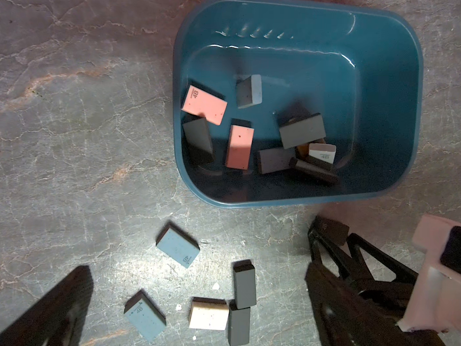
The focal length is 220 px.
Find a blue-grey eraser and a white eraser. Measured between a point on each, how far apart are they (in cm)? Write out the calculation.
Blue-grey eraser: at (176, 243), depth ≈ 24.1 cm
White eraser: at (208, 314), depth ≈ 25.5 cm
Difference in the image plane ≈ 9.0 cm
Depth difference = 25.5 - 24.1 = 1.4 cm
Distance = sqrt(difference in the image plane^2 + depth difference^2) = sqrt(9.0^2 + 1.4^2) = 9.1 cm
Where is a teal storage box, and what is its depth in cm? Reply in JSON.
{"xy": [336, 58], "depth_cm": 26.3}
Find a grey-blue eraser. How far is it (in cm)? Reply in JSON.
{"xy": [250, 87], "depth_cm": 20.6}
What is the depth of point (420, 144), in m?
0.305
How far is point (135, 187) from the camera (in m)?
0.238
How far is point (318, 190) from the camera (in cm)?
21.7
